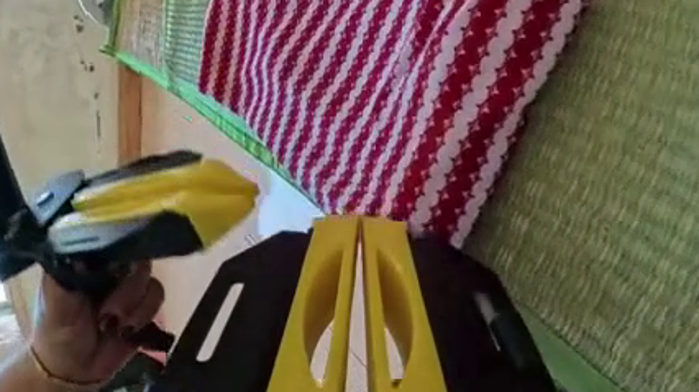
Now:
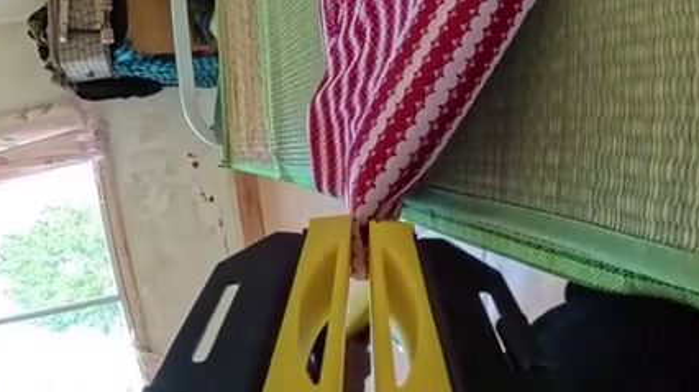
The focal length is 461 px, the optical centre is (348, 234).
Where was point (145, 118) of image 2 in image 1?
out of view
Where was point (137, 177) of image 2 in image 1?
[14, 34]
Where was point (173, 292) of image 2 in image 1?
[37, 163]
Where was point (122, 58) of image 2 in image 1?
out of view
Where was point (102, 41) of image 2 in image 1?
out of view
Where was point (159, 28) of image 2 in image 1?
out of view
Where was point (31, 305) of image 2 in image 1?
out of view
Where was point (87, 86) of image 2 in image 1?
out of view
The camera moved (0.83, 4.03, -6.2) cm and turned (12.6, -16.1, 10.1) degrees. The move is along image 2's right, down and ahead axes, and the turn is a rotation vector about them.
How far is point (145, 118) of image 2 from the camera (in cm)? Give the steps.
Match in image 1: out of view, so can't triangulate
Depth ≈ 254.1 cm
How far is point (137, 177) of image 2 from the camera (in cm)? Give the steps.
Match in image 1: (14, 34)
Lens distortion: too large to triangulate
Depth ≈ 263.7 cm
